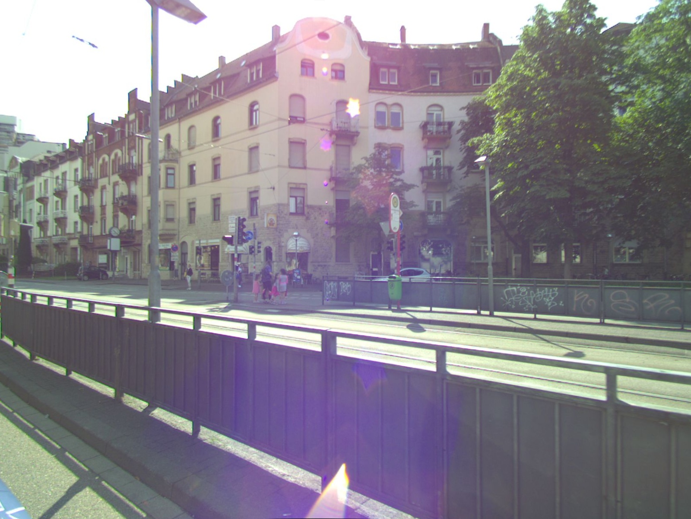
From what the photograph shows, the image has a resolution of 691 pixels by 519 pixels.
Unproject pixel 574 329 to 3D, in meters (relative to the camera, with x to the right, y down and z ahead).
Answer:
(4.64, 1.38, 9.04)

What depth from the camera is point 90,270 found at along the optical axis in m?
44.3

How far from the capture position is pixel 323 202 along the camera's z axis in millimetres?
33003

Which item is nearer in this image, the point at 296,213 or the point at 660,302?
the point at 660,302

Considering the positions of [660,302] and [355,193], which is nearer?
[660,302]

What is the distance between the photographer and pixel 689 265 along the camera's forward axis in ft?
104

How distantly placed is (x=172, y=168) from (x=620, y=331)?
39556 mm

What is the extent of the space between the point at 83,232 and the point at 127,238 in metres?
13.5

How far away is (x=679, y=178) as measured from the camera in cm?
1627

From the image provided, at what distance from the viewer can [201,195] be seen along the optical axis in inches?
1493

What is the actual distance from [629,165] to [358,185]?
16.7m

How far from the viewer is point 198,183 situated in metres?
38.1

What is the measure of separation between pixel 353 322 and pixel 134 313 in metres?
7.25

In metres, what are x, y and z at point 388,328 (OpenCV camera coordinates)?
(1.02, 1.59, 10.39)

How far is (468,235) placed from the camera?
3486cm

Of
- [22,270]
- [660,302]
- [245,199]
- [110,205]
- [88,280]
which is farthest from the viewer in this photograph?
[22,270]

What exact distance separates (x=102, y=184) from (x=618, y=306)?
181 feet

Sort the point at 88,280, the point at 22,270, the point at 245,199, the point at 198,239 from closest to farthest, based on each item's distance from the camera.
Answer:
1. the point at 245,199
2. the point at 198,239
3. the point at 88,280
4. the point at 22,270

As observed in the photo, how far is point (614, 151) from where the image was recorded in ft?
60.3

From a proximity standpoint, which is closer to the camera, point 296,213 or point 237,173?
point 296,213

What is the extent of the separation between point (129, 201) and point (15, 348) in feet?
140

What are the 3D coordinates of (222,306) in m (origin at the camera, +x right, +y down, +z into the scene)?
(-4.58, 1.69, 15.78)

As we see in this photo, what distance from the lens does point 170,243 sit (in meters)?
40.7
